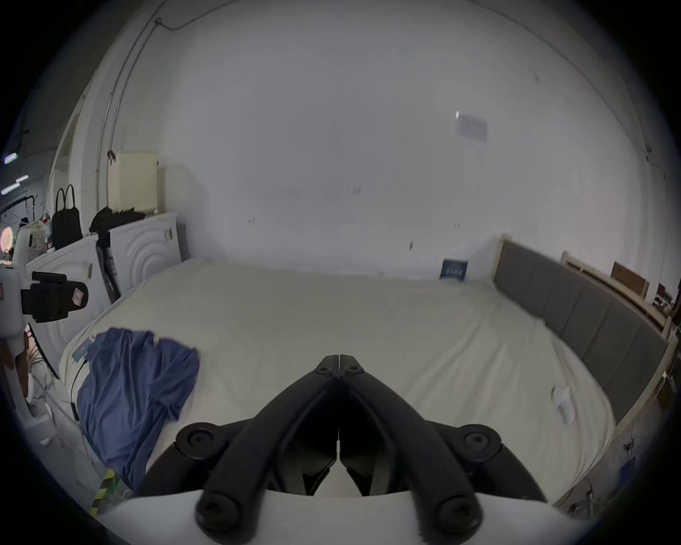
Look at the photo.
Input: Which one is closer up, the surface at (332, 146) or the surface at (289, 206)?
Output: The surface at (332, 146).
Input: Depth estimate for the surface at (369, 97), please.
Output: 81.8 centimetres.
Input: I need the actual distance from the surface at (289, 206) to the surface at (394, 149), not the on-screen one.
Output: 67.8 centimetres.
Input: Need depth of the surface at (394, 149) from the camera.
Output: 92.1 centimetres.
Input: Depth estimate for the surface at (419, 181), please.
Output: 96.9 centimetres.
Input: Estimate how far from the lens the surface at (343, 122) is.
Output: 89.6 centimetres.
